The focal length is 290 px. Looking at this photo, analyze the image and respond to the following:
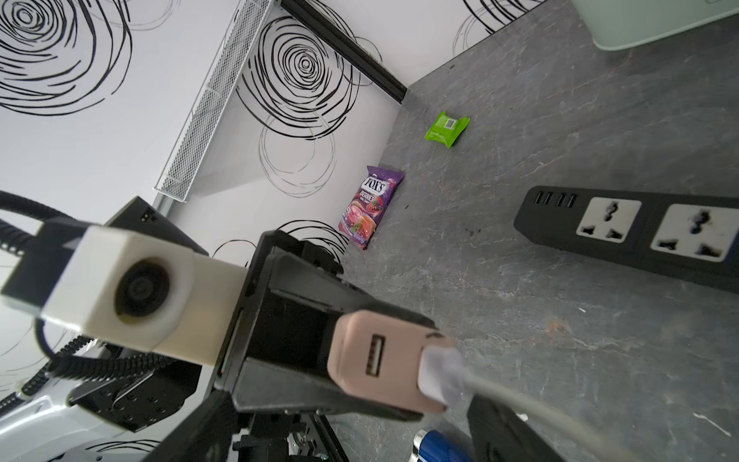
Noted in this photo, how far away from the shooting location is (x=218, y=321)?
141 mm

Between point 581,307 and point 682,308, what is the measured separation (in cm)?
6.0

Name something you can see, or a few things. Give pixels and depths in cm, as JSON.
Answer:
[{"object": "white USB plug", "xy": [438, 376], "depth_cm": 9.4}, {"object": "pale-pink adapter", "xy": [377, 360], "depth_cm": 9.4}, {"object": "black power strip", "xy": [650, 238], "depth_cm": 21.8}]

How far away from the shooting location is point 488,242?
366 mm

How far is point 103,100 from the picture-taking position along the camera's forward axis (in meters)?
0.507

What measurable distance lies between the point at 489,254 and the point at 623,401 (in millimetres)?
172

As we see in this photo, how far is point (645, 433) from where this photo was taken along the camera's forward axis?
0.202 meters

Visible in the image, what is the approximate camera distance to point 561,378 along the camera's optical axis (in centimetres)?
25.1

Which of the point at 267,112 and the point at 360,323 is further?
the point at 267,112

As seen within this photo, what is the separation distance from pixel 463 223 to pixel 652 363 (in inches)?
9.16

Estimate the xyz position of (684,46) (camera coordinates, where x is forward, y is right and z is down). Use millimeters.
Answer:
(280, 284, -155)

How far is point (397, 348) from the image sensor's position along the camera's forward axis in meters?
0.096

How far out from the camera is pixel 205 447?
73 millimetres

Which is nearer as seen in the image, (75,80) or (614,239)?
(614,239)

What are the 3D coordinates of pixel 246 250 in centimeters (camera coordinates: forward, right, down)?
(64.3, -28.7, 4.2)

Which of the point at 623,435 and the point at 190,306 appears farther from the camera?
the point at 623,435

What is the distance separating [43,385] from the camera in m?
0.210

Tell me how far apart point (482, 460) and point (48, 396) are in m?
0.305
